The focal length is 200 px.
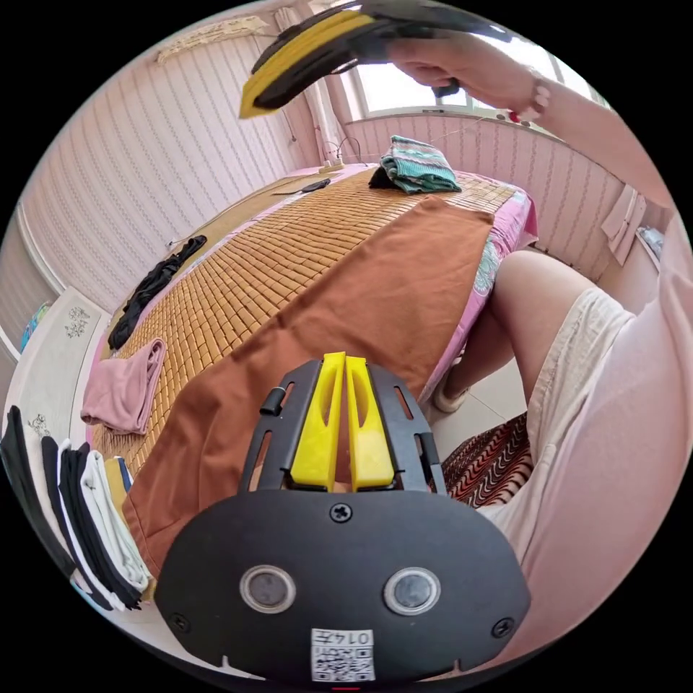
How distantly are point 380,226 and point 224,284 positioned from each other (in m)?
0.459

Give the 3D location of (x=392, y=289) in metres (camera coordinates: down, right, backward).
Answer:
(-0.106, 0.072, -0.322)

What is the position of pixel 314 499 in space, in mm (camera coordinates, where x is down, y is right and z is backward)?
(42, -10, -49)

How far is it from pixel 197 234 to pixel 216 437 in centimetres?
159.5

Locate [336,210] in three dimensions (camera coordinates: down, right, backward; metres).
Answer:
(-0.490, -0.043, -0.597)

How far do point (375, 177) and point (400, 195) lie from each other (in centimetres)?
18.2

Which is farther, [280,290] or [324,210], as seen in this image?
[324,210]

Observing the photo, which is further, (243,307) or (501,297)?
(243,307)

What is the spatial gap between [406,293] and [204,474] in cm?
39.8

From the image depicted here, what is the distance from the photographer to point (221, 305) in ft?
1.449

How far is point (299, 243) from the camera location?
51.5cm

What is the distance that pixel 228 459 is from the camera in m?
0.214

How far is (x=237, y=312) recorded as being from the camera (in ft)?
1.325

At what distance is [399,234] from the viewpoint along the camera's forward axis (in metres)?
0.400

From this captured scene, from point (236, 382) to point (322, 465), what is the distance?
26.2 centimetres

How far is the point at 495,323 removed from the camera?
0.369 meters

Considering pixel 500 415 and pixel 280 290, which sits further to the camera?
pixel 500 415

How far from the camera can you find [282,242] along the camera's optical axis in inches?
21.60

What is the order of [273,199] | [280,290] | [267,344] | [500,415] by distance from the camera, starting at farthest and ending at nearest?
[273,199], [500,415], [280,290], [267,344]

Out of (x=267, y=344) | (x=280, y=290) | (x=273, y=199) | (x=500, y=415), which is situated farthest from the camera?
(x=273, y=199)

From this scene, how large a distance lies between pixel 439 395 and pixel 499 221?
1.949 feet

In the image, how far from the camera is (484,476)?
0.812ft

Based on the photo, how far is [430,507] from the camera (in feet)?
0.151
